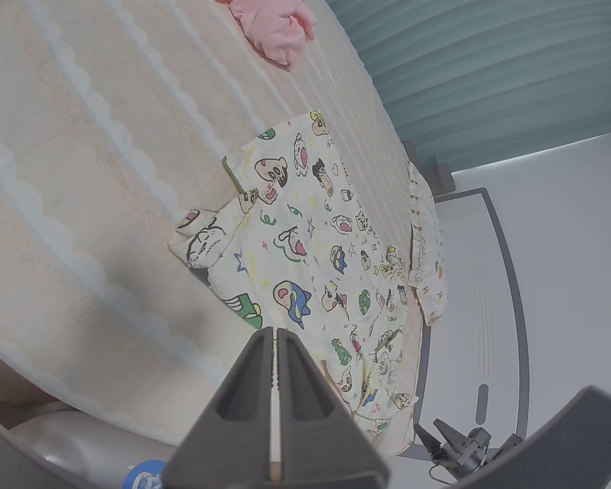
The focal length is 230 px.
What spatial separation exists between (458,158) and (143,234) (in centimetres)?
202.2

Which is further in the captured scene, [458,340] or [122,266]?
[458,340]

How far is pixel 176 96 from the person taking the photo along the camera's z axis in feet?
0.510

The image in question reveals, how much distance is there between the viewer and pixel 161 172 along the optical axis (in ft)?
0.475

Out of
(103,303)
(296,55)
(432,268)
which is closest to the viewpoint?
(103,303)

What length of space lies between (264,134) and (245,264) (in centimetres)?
16.0

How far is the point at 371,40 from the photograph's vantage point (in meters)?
1.037

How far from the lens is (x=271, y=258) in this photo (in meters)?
0.218

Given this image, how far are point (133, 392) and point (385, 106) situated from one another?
5.767 ft

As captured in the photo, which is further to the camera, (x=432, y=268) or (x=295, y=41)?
(x=432, y=268)

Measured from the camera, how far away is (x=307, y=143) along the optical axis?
31.8cm

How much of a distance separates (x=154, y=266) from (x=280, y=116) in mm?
251

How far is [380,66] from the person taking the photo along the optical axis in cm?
115.6

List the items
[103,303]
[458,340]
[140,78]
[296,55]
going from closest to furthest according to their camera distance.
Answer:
1. [103,303]
2. [140,78]
3. [296,55]
4. [458,340]

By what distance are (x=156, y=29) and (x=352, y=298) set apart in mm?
446

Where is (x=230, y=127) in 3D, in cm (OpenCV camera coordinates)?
(-7.6, -12.1, 20.7)

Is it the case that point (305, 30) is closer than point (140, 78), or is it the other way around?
point (140, 78)

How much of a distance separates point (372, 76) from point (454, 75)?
53.2 cm

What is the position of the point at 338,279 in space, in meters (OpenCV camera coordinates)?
(0.050, 0.053, 0.343)

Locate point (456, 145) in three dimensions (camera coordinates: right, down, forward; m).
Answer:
(1.159, -0.693, 1.460)

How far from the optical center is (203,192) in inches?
6.97

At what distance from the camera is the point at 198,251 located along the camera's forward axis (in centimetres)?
14.8

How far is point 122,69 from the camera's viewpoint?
0.112 meters
